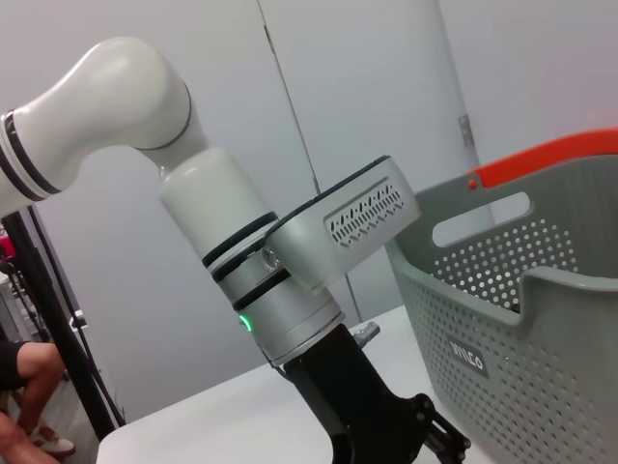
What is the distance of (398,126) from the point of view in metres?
0.874

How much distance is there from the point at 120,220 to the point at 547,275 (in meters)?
0.686

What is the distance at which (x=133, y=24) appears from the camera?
80.3 cm

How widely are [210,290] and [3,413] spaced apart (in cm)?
141.4

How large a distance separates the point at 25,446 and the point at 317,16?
1.760m

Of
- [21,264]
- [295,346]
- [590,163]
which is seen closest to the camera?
[295,346]

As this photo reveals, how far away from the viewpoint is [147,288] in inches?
34.26

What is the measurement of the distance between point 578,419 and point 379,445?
0.125 metres

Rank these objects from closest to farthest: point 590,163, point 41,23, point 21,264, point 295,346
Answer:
point 295,346
point 590,163
point 41,23
point 21,264

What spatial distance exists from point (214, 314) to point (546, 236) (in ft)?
1.614

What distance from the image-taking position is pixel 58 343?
112.4 cm

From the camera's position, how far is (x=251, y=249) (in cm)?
38.4

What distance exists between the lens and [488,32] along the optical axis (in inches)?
29.34

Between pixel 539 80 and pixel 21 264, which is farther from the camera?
pixel 21 264

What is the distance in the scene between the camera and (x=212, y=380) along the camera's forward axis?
0.909 metres

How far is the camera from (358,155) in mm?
875

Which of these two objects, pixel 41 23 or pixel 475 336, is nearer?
pixel 475 336

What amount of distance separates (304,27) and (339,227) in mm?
563

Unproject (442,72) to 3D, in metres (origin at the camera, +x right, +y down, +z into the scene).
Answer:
(0.188, -0.241, 0.866)

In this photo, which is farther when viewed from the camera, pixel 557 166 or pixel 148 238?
pixel 148 238

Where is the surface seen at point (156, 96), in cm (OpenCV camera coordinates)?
(-10.5, -9.3, 39.1)

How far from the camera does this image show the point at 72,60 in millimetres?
801

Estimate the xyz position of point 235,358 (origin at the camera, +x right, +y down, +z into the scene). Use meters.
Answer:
(-0.123, 0.189, 0.907)
